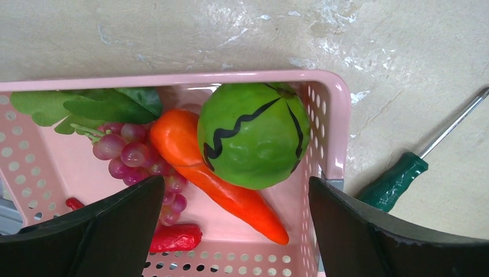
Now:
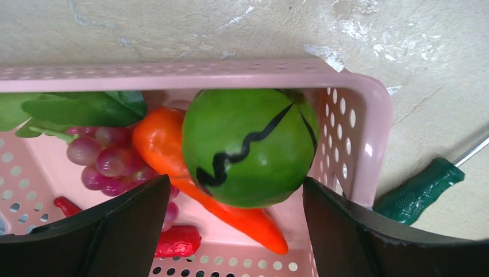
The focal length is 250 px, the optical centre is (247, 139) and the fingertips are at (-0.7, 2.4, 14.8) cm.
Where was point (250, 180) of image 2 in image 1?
[243, 154]
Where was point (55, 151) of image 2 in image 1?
[71, 153]
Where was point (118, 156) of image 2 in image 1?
[139, 148]
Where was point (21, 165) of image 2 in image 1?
[40, 166]
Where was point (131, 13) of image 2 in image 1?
[148, 34]
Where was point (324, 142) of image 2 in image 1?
[308, 138]
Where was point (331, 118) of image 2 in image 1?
[312, 114]
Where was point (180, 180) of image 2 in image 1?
[191, 169]
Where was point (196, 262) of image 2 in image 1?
[197, 258]
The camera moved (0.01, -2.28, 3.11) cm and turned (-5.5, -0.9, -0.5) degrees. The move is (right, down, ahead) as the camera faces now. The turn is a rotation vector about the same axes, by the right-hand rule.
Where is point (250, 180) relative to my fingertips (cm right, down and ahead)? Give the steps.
Same point in image 1: (243, 154)
Lens distortion: small
Corrected for the turn = (243, 154) rotated by (5.5, 0.9, 0.5) degrees = (247, 130)
Parallax in y = 130 - 180 = -50 px
Pixels from centre = 130 - 139 = -9 px
Depth = (focal length * move down - pixels from centre * move ahead) / parallax = (250 * (-2.28) - (-9) * 3.11) / (-50) = (-570 - (-27.99)) / (-50) = -542.01 / (-50) = 10.8 cm
Right of the camera = (x - centre x) * depth / focal length = (250 - 247) * 10.8 / 250 = 0.1 cm
Down from the camera = (y - centre y) * depth / focal length = (180 - 139) * 10.8 / 250 = 1.8 cm
Offset = (right, down, depth) - fingertips = (0.1, 1.8, 10.8) - (-0.7, 2.4, 14.8) = (0.8, -0.6, -4.0) cm
Between the fingers? no
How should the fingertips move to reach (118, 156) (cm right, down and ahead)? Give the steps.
Same point in image 1: (139, 148)
Lens distortion: small
Corrected for the turn = (139, 148) rotated by (5.5, 0.9, 0.5) degrees = (144, 123)
Parallax in y = 123 - 156 = -33 px
Pixels from centre = 123 - 139 = -16 px
Depth = (focal length * move down - pixels from centre * move ahead) / parallax = (250 * (-2.28) - (-16) * 3.11) / (-33) = (-570 - (-49.76)) / (-33) = -520.24 / (-33) = 15.8 cm
Right of the camera = (x - centre x) * depth / focal length = (118 - 247) * 15.8 / 250 = -8.2 cm
Down from the camera = (y - centre y) * depth / focal length = (156 - 139) * 15.8 / 250 = 1.1 cm
Offset = (right, down, depth) - fingertips = (-8.2, 1.1, 15.8) - (-0.7, 2.4, 14.8) = (-7.5, -1.3, 1.0) cm
Between the fingers? no
